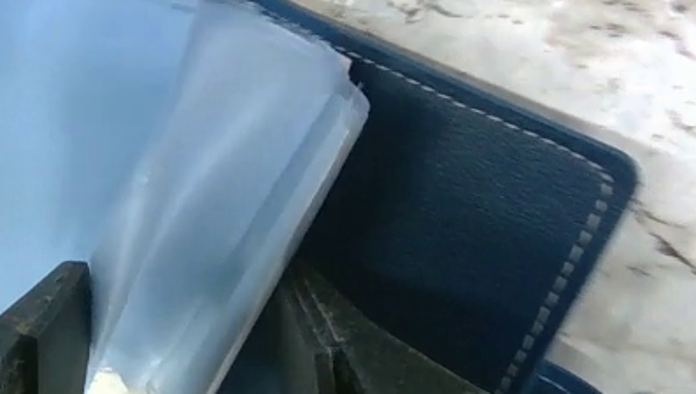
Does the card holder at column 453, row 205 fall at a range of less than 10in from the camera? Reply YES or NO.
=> YES.
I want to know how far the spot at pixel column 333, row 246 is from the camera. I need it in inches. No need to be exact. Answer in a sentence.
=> The spot at pixel column 333, row 246 is at a depth of 6in.
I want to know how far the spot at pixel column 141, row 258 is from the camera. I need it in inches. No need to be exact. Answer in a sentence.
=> Relative to the camera, the spot at pixel column 141, row 258 sits at a depth of 6in.
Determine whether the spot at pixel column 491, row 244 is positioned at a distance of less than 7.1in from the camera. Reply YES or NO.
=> YES.
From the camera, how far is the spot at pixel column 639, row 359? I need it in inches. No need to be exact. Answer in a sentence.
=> In camera coordinates, the spot at pixel column 639, row 359 has a depth of 6in.
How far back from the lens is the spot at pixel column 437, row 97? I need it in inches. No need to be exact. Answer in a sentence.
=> Looking through the camera, the spot at pixel column 437, row 97 is about 5in away.
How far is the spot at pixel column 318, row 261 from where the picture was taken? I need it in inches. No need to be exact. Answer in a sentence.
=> Relative to the camera, the spot at pixel column 318, row 261 sits at a depth of 6in.
